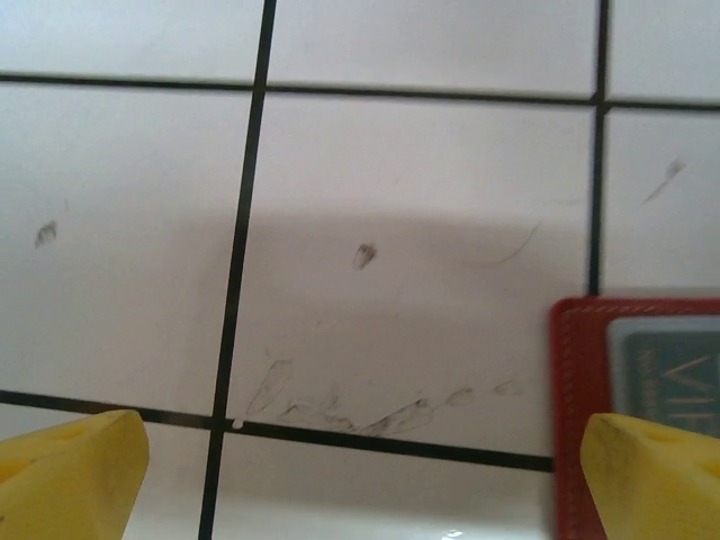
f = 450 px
The surface at (662, 38) lies at roughly 13 centimeters from the camera.
The surface at (681, 306) lies at roughly 11 centimeters from the camera.
The surface at (668, 350) lies at roughly 11 centimeters from the camera.
The surface at (33, 104) lies at roughly 14 centimeters from the camera.
